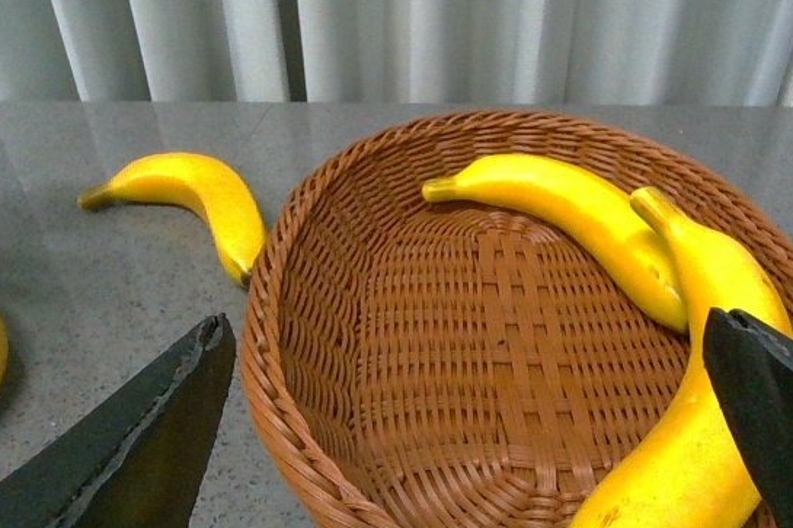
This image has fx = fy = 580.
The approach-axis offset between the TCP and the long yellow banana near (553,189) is 0.25 m.
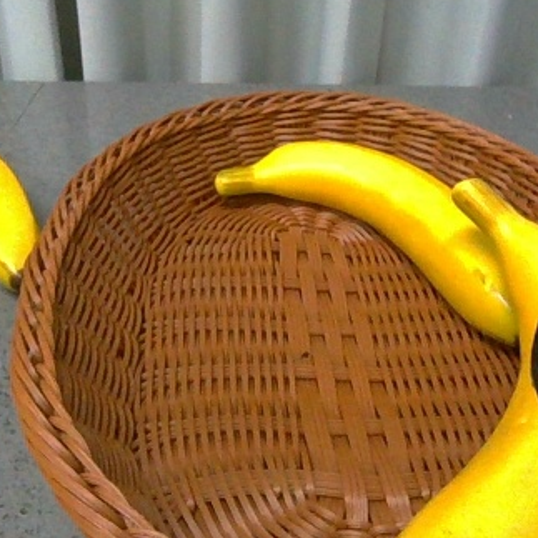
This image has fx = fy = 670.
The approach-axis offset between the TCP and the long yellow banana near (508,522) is 0.04 m.
